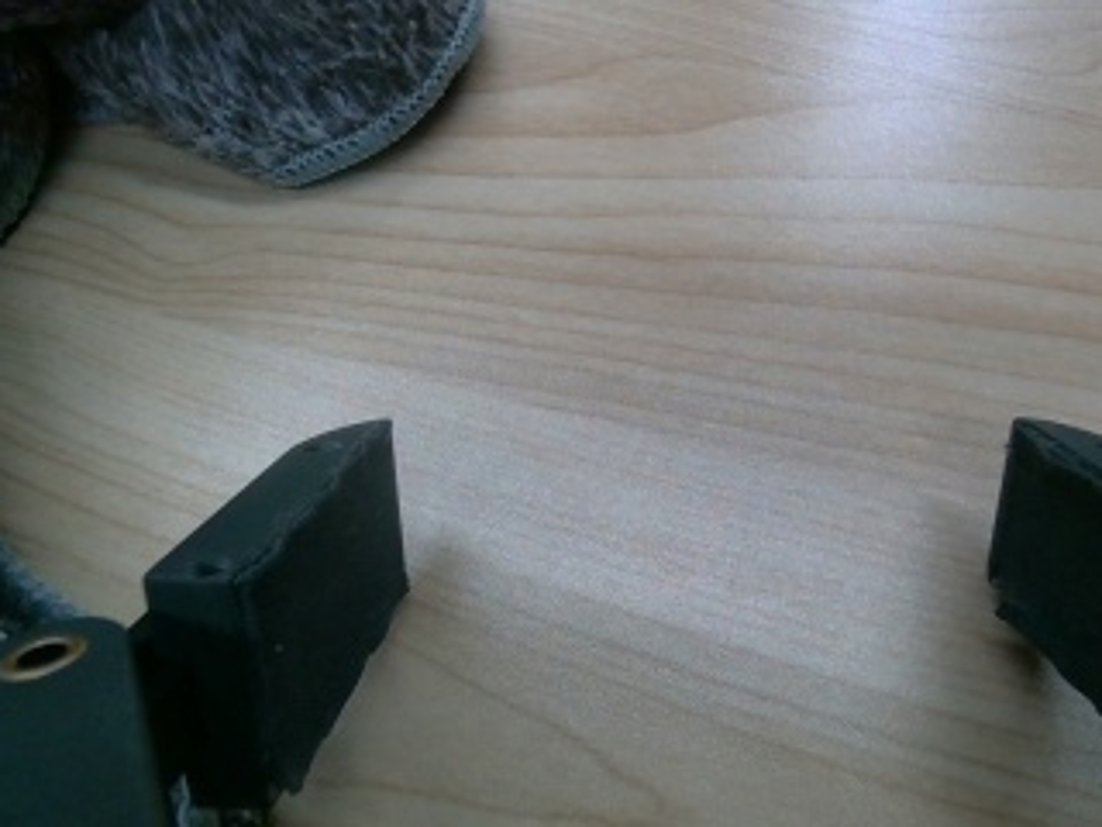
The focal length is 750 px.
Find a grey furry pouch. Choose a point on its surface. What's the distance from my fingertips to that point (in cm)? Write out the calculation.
Where the fingertips would meet: at (694, 456), depth ≈ 11.2 cm
Grey furry pouch: at (284, 84), depth ≈ 13.0 cm
Ahead = object depth − fingertip depth = 13.0 − 11.2 = 1.8 cm
Right of the fingertips ≈ -7.0 cm
Down from the fingertips ≈ -6.4 cm
Distance = √(ahead² + right² + down²) = √(1.8² + (-7.0)² + (-6.4)²) = 9.7 cm
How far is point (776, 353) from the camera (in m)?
0.121
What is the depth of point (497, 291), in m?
0.129
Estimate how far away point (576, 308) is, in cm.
12.6
